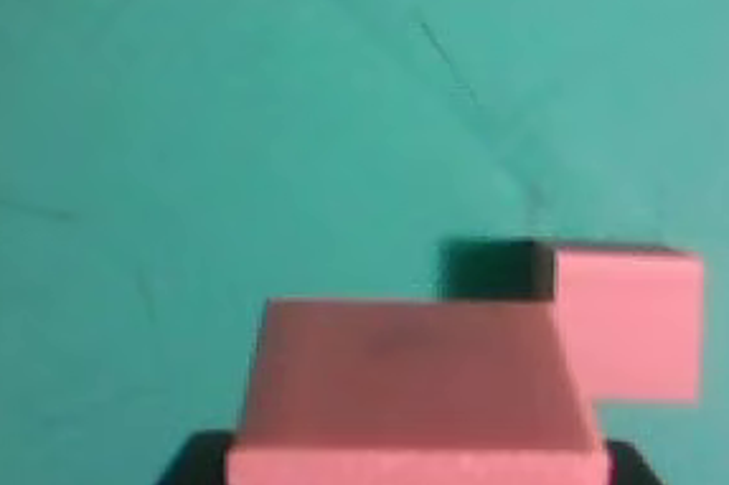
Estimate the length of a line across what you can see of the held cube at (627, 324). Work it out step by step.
Real size ≈ 3.0 cm
Edge pixels: (627, 250), (627, 399)
Size in the image = 399 − 250 = 149 px
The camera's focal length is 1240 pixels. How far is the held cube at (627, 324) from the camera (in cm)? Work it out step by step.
Depth = focal length × real size / size in the image = 1240 × 3.0 / 149 = 25.0 cm
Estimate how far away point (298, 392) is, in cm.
10.9
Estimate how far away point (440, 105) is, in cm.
27.6
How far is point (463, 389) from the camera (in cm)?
11.0
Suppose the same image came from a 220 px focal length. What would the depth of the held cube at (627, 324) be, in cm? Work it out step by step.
Depth = focal length × real size / size in the image = 220 × 3.0 / 149 = 4.4 cm
